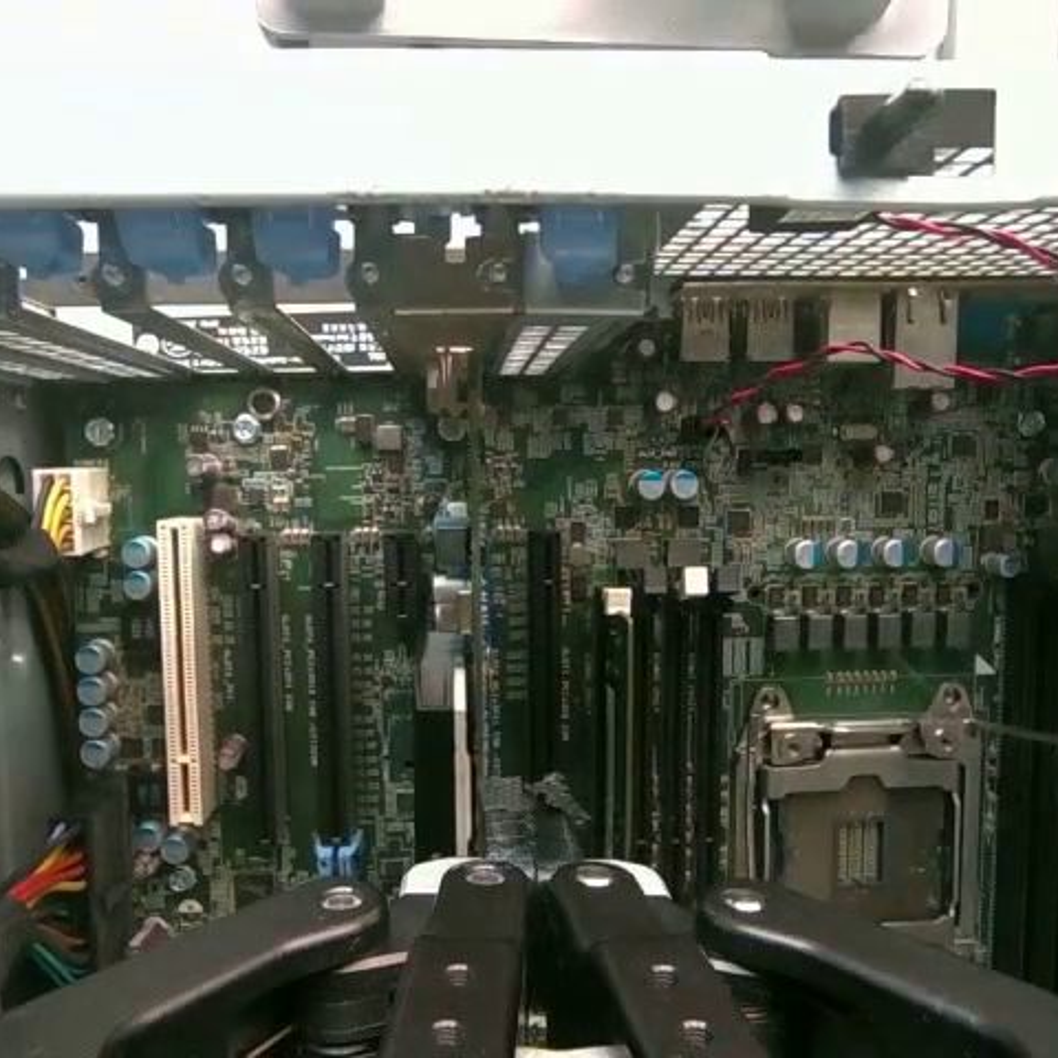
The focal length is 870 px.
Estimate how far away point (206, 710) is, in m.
0.247
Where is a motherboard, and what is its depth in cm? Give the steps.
Position in the image: (605, 611)
Endpoints: (79, 621), (1004, 626)
Size in pixels = sqrt((1004 - 79)^2 + (626 - 621)^2) = 925 px
True size ≈ 27.3 cm
Distance = focal length * true size / size in pixels = 870 * 27.3 / 925 = 25.7 cm
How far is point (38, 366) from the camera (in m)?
0.202
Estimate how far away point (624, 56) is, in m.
0.097
